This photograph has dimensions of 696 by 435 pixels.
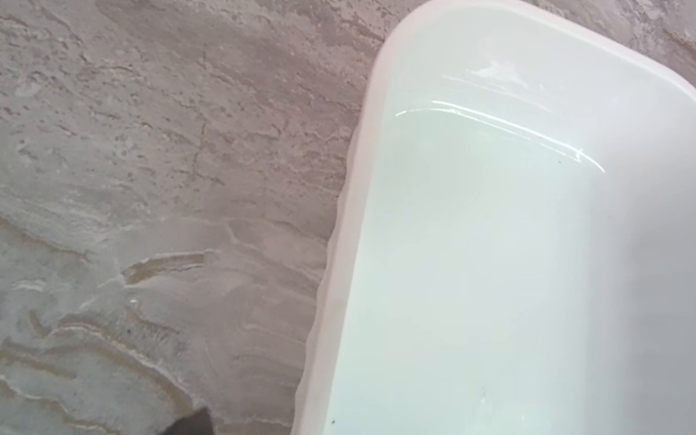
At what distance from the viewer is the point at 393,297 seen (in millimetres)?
217

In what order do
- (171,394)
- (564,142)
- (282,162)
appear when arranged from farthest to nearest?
(564,142) > (282,162) > (171,394)

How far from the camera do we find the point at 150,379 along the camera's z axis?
19.8cm

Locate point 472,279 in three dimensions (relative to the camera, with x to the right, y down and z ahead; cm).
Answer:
(5.2, 2.3, 22.6)

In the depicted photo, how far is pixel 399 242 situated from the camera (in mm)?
221

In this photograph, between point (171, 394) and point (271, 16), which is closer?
point (171, 394)

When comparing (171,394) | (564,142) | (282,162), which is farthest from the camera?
(564,142)

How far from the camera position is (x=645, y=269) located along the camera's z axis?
0.225 metres

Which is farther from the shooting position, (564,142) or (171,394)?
(564,142)

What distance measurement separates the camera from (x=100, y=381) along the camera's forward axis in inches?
7.66

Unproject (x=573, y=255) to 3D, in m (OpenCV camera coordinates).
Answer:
(0.103, 0.016, 0.240)

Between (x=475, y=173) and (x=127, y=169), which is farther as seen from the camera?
(x=475, y=173)

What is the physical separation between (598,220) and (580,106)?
0.177ft

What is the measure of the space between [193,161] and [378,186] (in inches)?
2.65

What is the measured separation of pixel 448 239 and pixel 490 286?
2.6 cm

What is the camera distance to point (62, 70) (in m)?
0.205

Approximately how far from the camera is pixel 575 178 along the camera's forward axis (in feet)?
0.803

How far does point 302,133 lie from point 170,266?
6.3 cm

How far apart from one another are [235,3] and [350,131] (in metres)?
0.066

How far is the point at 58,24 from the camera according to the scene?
0.680 ft

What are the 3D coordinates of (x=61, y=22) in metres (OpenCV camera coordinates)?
(-0.097, -0.065, 0.208)

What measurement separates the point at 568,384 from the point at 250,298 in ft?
0.439

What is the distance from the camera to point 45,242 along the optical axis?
7.74 inches
